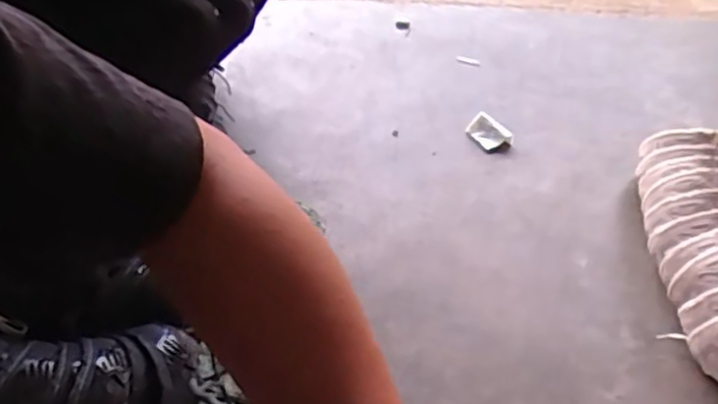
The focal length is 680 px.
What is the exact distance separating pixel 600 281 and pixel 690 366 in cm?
19.5

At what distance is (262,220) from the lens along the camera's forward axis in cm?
33.4

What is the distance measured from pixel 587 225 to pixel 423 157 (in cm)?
34.6

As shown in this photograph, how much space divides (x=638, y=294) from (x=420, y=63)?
0.70 metres

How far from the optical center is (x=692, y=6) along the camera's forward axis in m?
1.86

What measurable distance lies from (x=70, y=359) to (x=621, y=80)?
1.28 metres

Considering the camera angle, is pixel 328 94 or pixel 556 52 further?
pixel 556 52

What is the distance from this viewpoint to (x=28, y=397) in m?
0.78

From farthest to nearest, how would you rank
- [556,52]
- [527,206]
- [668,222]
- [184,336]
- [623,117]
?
[556,52], [623,117], [527,206], [668,222], [184,336]

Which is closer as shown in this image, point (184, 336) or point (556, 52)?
point (184, 336)

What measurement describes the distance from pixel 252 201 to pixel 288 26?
4.313 feet

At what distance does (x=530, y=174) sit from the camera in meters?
1.34

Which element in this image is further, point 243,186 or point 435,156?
point 435,156

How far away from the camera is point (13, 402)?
773 mm

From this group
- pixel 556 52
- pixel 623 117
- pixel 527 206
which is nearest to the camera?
pixel 527 206

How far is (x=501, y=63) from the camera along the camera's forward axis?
153.6cm

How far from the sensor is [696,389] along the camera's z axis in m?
1.00

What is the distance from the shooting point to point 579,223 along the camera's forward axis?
4.061 ft

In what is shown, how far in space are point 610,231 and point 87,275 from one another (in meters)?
0.90

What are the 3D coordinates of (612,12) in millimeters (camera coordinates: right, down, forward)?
(673, -504, 1767)

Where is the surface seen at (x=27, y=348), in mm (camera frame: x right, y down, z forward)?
(-383, 170, 824)

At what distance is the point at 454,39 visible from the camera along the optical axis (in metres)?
1.58

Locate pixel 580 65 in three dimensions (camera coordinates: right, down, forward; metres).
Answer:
(0.525, -0.323, 1.579)
